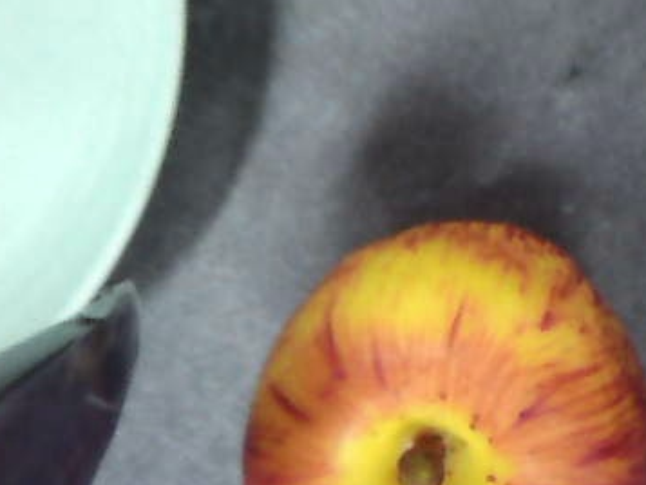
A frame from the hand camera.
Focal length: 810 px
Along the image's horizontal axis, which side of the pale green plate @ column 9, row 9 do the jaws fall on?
right
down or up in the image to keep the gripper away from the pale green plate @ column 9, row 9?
down
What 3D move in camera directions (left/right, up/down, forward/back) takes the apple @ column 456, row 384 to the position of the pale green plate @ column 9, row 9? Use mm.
left: 99 millimeters, up: 67 millimeters, forward: 66 millimeters
